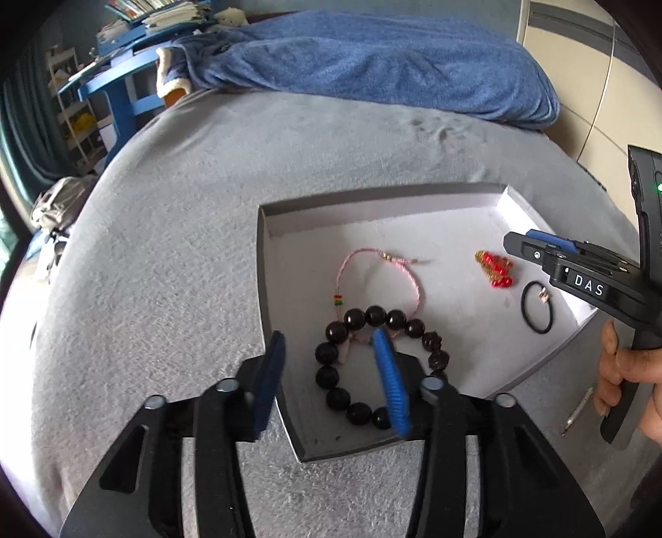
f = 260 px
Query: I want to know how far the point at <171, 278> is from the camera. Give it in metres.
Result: 0.194 metres.
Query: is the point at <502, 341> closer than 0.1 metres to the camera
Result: No.
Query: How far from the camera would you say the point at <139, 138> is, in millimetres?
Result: 337 millimetres.
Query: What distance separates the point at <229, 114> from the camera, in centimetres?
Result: 46.0 centimetres.
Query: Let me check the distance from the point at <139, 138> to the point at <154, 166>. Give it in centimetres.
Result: 13.7 centimetres.
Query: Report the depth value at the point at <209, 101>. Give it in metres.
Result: 0.501 metres.
